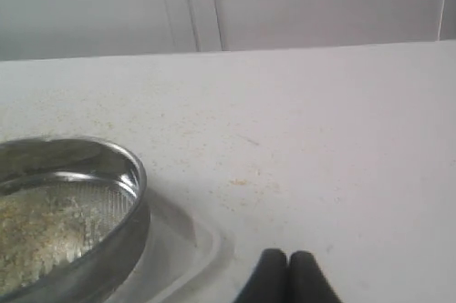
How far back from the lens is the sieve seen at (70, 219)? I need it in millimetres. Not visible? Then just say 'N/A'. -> 367 millimetres
